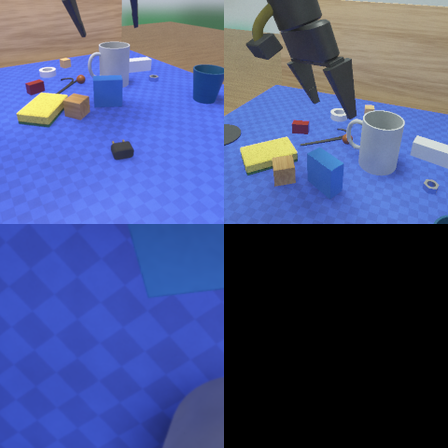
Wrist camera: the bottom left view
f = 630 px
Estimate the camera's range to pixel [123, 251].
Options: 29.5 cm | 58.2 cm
29.5 cm

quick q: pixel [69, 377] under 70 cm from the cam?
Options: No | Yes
Yes

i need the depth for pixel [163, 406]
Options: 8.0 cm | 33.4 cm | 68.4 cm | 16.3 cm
33.4 cm

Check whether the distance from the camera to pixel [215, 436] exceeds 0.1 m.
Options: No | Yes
Yes

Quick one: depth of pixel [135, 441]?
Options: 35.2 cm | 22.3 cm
35.2 cm

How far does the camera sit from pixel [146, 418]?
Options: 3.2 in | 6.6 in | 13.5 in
13.5 in

